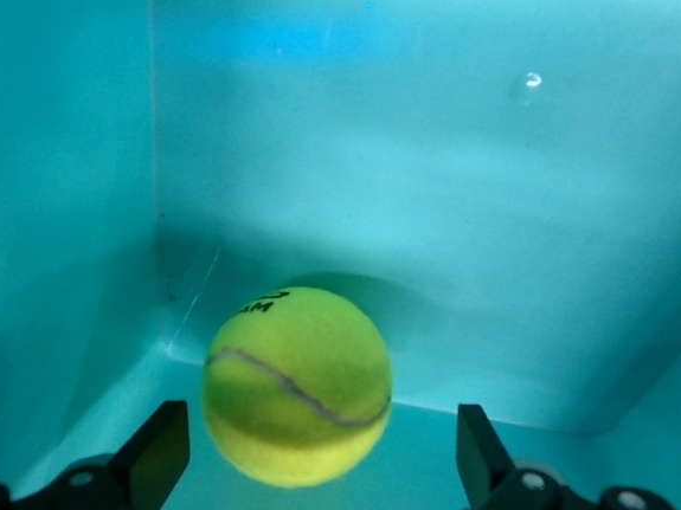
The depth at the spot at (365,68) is 13.4 centimetres.
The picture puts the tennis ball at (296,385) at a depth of 13.8 centimetres.
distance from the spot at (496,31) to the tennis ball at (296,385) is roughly 11.8 centimetres
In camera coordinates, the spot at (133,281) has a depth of 16.7 centimetres.
